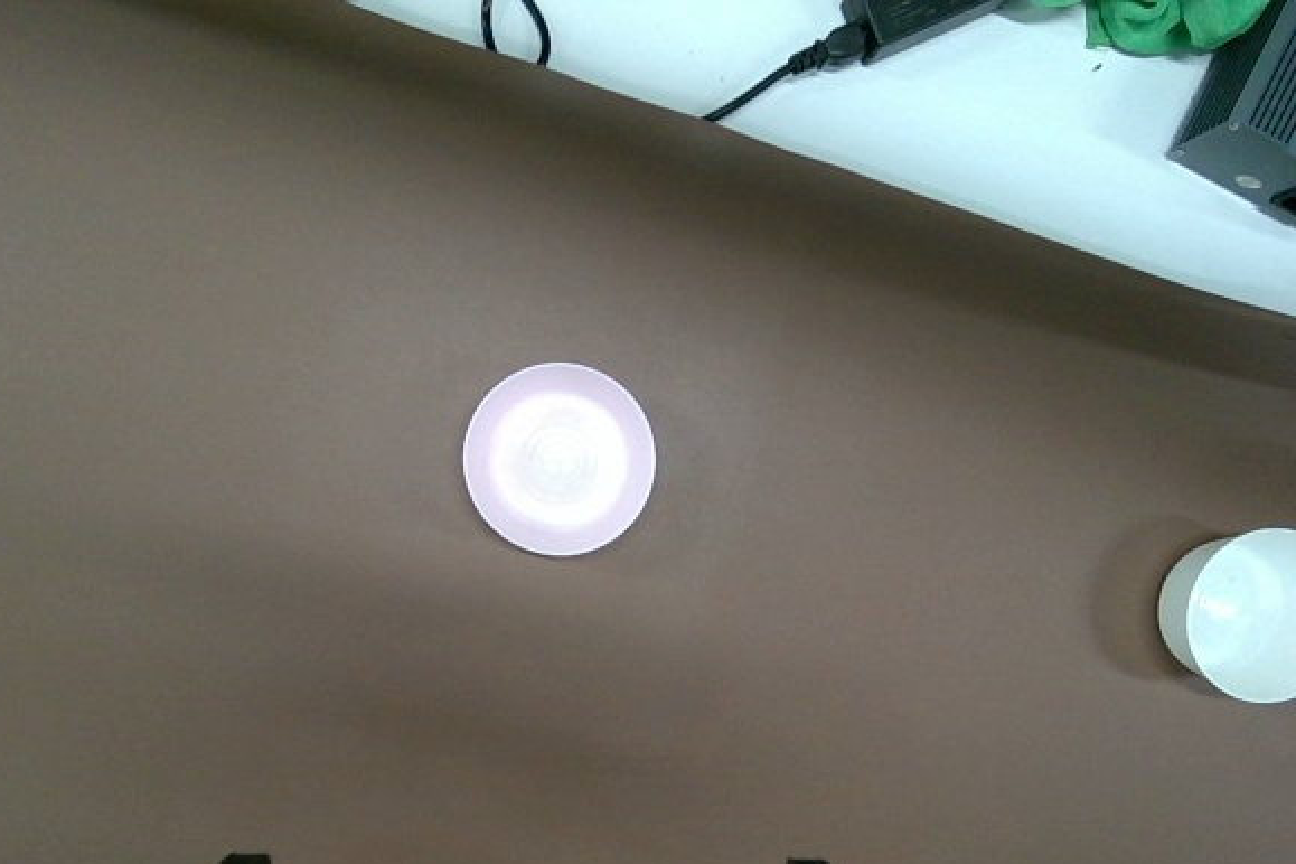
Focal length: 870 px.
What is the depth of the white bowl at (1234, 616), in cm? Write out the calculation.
Real size ≈ 10.9 cm
Edges: (1225, 538), (1225, 695)
Size in pixels = 695 − 538 = 157 px
Distance = focal length × real size ÷ size in pixels = 870 × 10.9 ÷ 157 = 60.4 cm
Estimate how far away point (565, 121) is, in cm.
56.0
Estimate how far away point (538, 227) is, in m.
0.56
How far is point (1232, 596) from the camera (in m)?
0.60
